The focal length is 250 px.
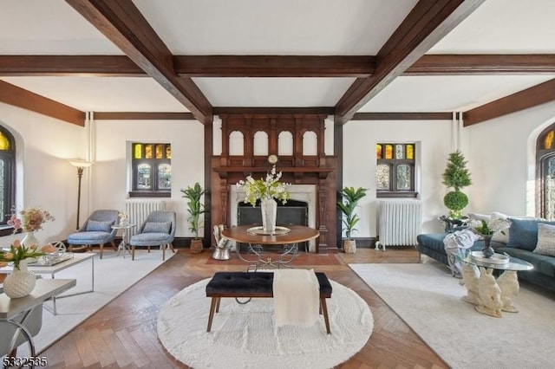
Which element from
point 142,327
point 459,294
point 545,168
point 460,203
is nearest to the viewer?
point 142,327

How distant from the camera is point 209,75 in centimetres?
298

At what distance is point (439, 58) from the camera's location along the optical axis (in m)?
2.90

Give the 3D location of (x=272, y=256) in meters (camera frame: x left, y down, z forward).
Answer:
(0.09, 1.36, 4.68)

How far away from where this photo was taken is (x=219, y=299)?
2.58 m

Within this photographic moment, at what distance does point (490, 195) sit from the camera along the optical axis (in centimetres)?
484

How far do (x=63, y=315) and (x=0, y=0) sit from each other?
2873 millimetres

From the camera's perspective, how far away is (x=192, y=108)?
4.05 m

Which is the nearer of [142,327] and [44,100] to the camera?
[142,327]

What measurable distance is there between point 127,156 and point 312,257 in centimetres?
445

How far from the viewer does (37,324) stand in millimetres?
1962

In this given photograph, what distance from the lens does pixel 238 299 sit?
9.49ft

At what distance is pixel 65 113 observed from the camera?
192 inches

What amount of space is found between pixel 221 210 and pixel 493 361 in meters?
4.27

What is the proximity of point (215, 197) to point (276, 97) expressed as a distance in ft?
7.50

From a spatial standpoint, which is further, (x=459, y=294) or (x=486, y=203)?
(x=486, y=203)

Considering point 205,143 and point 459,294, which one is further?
point 205,143

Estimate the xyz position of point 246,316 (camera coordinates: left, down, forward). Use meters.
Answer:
(0.31, 1.33, 2.51)

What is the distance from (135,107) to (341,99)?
4.03m

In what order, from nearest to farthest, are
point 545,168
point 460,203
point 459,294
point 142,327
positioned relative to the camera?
point 142,327 < point 459,294 < point 545,168 < point 460,203

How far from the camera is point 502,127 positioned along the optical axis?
15.1 ft

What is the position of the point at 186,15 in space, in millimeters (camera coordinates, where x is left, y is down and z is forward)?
(797, -1491, 2191)

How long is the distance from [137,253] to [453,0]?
18.8ft
